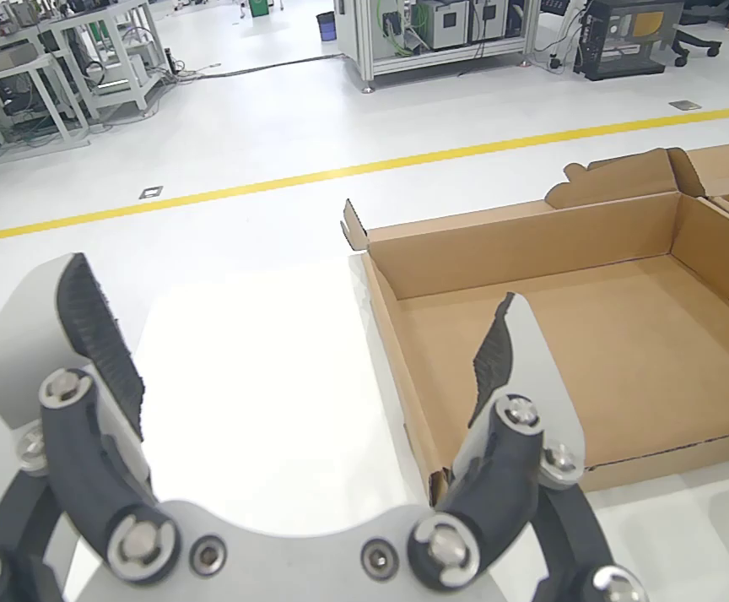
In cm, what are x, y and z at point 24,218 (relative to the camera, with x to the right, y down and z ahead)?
(-196.8, -47.5, 199.8)

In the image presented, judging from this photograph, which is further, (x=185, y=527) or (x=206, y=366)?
(x=206, y=366)

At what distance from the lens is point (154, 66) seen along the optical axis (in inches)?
135.45

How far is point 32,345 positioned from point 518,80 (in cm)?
321.4

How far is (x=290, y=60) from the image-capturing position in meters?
3.645

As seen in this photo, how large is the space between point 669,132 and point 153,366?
2580 millimetres

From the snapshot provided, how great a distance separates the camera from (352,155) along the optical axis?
85.77 inches

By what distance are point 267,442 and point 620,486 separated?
246mm

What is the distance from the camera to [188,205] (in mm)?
1943

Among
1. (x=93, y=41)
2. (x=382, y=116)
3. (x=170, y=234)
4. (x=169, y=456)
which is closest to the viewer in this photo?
(x=169, y=456)

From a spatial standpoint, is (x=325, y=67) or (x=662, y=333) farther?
(x=325, y=67)

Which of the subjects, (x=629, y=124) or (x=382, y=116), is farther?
(x=382, y=116)

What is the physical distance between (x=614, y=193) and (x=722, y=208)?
0.423 feet

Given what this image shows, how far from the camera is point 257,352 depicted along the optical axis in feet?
1.264

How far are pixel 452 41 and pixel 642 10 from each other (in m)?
1.117

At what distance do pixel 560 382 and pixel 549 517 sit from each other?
0.029m

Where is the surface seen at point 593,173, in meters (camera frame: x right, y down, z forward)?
(0.296, -0.166, 0.560)

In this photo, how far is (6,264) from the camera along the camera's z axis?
167.7cm

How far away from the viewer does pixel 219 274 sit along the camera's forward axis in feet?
5.033

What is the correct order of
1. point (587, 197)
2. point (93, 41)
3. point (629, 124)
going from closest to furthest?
1. point (587, 197)
2. point (629, 124)
3. point (93, 41)

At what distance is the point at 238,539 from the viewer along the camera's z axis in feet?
0.201

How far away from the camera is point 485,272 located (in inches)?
16.83

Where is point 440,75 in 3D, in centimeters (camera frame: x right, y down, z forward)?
(55.1, -162.5, 291.9)
